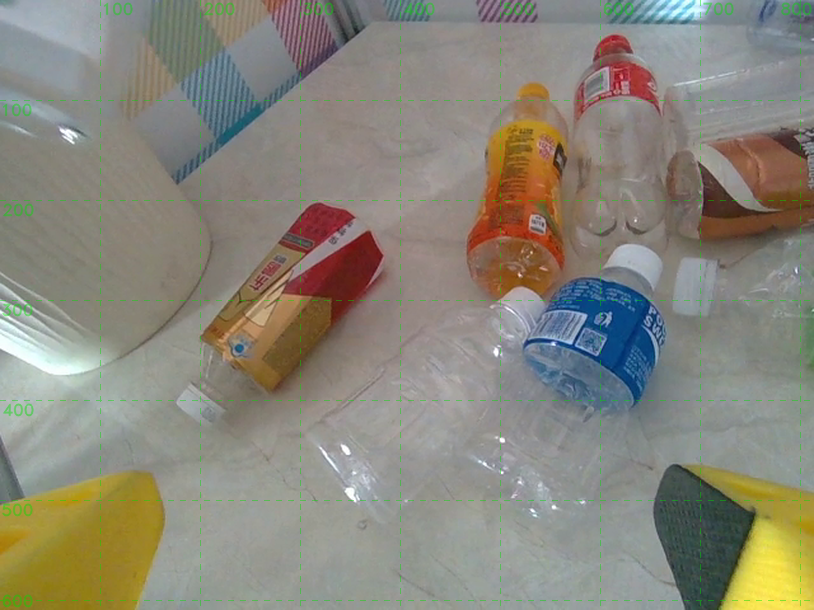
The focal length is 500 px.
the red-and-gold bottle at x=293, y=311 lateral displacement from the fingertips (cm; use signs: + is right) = -8
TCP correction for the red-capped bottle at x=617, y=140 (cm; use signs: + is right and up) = [15, 2]
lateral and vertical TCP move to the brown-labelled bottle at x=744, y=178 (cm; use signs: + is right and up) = [19, 1]
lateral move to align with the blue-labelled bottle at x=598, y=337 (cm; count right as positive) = 9
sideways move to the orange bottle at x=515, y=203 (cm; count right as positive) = 7
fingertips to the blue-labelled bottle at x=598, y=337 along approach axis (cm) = 14
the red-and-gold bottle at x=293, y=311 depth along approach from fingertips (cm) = 24
